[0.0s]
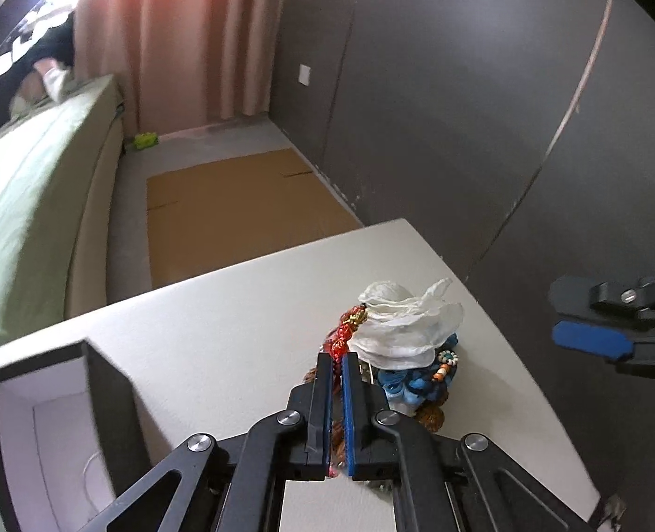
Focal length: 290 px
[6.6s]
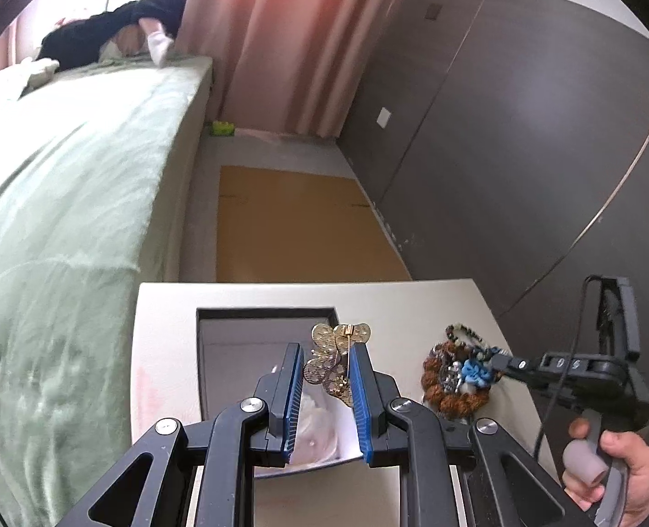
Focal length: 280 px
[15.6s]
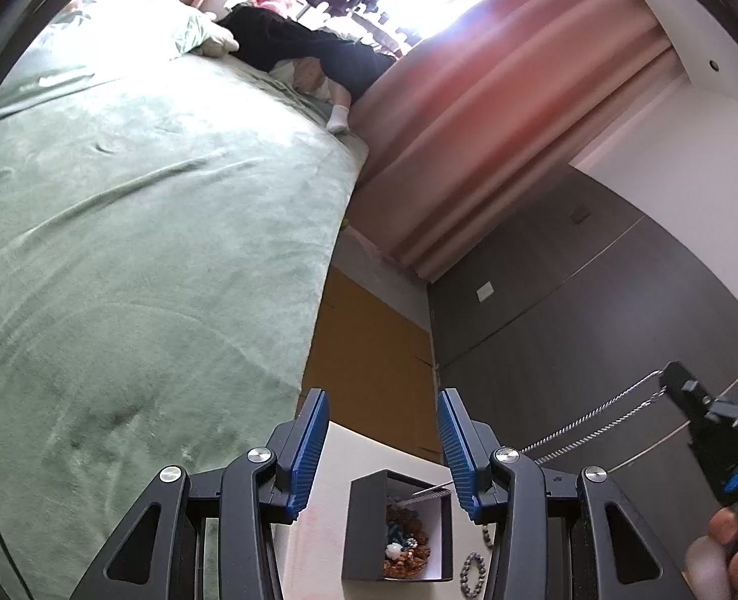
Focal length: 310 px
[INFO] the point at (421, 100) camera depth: 1.22 m
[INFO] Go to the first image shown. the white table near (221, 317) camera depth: 0.19 m
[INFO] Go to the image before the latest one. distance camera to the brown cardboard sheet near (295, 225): 1.04 m
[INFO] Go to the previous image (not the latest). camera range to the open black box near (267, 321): 0.20 m
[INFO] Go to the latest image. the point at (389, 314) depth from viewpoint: 1.44 m
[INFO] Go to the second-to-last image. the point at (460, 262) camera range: 0.83 m
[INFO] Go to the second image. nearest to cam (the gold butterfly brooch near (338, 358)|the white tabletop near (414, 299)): The gold butterfly brooch
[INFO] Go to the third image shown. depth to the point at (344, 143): 1.14 m
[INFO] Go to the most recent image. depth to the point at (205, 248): 0.36 m
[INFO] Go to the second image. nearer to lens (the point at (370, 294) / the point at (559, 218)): The point at (370, 294)
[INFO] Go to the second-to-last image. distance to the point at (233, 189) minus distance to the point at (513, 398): 0.81 m
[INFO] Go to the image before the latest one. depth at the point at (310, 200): 1.17 m
